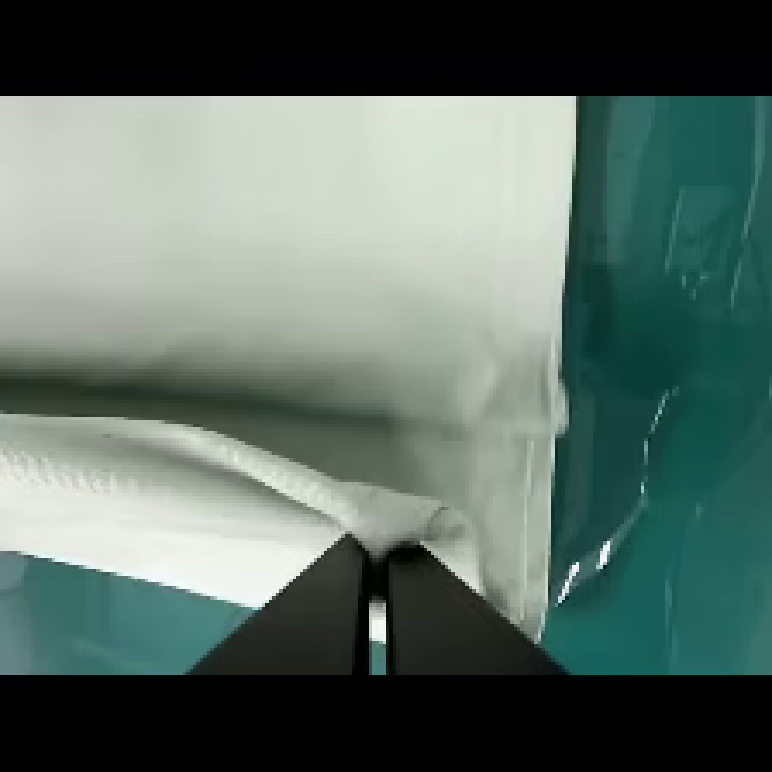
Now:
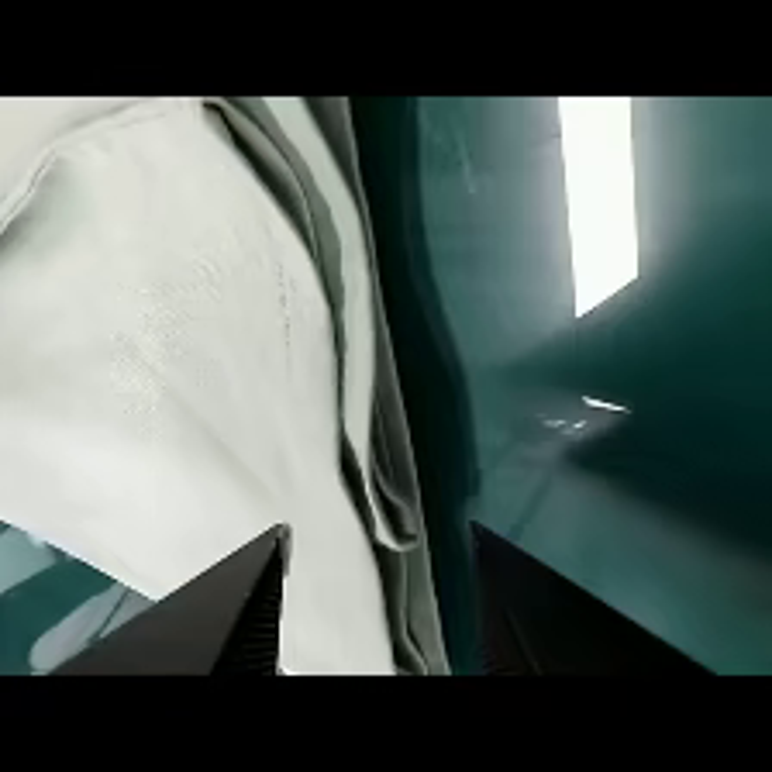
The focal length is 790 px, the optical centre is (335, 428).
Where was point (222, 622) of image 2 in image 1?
on the gripper
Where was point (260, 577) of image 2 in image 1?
on the gripper
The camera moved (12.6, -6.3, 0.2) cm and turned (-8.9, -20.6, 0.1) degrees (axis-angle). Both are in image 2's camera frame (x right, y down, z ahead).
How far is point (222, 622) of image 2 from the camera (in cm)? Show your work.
Same point in image 1: it moves with the camera, so can't triangulate
Depth by eye ≈ 12.2 cm
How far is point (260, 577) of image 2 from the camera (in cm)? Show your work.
Same point in image 1: it moves with the camera, so can't triangulate
Depth by eye ≈ 14.0 cm
